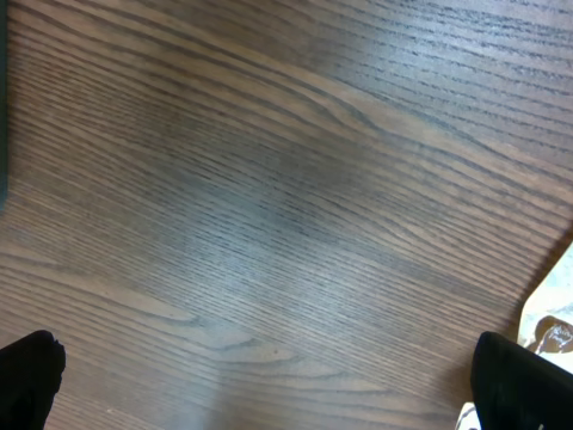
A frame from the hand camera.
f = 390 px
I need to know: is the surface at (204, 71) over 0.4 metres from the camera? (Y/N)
N
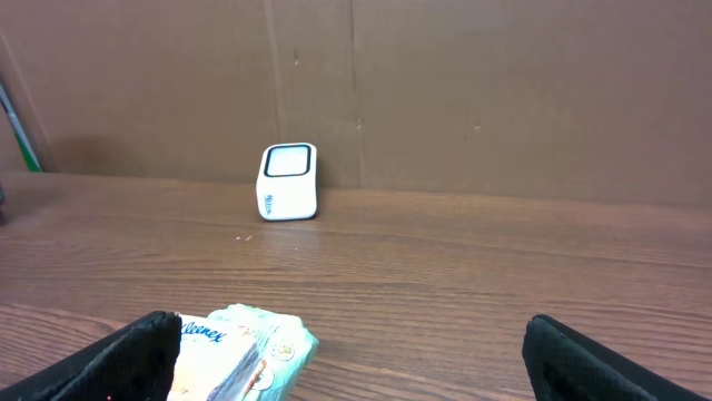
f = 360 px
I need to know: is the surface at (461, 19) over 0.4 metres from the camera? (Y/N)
Y
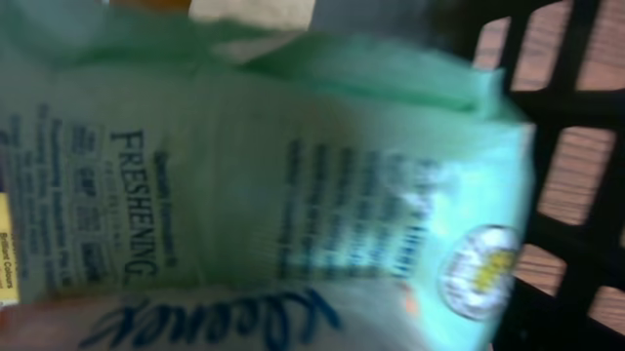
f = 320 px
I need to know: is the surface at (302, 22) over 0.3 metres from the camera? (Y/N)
N
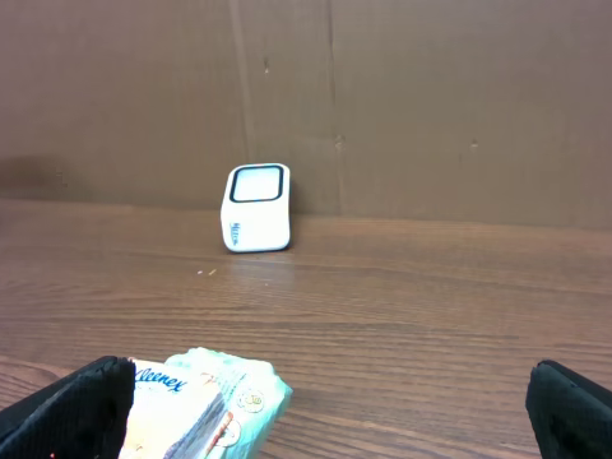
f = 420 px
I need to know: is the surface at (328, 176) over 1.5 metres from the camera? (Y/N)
N
